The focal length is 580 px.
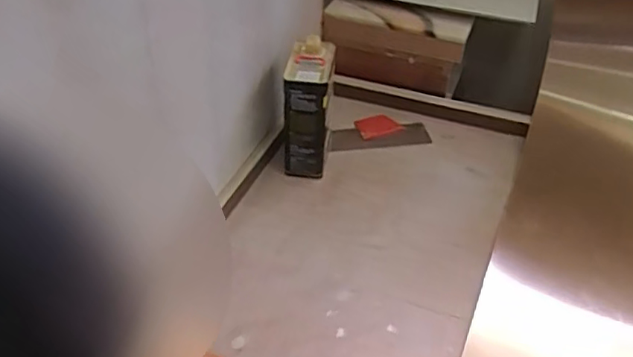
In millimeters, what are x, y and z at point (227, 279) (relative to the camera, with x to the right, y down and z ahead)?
(-154, 175, 992)

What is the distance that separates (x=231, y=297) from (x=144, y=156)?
280 millimetres

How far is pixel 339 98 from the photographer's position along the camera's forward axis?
146.1 centimetres

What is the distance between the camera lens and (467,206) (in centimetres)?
120.2

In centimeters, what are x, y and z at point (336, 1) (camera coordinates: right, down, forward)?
(5.1, -45.7, 149.5)

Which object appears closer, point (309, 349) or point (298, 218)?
point (309, 349)

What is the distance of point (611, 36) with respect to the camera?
4.115ft

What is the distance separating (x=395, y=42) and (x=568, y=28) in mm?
394

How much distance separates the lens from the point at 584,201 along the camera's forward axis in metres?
1.214

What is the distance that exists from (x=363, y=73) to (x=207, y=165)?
637mm

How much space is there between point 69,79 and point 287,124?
50.9 centimetres

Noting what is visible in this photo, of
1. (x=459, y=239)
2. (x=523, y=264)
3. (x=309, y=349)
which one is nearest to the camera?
(x=309, y=349)

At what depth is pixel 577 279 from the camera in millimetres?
1212

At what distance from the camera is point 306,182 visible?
1.230m

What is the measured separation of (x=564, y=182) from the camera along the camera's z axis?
48.99 inches

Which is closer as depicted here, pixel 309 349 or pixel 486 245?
pixel 309 349

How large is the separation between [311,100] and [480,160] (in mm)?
457

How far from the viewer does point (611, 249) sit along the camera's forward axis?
117.4 cm

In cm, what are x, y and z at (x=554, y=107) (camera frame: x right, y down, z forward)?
(52.5, -15.6, 127.5)

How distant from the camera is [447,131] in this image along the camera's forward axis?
1.428m

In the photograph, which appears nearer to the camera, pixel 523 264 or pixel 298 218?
pixel 298 218

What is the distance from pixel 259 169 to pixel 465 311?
516 mm

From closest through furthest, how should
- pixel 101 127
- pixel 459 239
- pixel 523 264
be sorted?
pixel 101 127 < pixel 459 239 < pixel 523 264
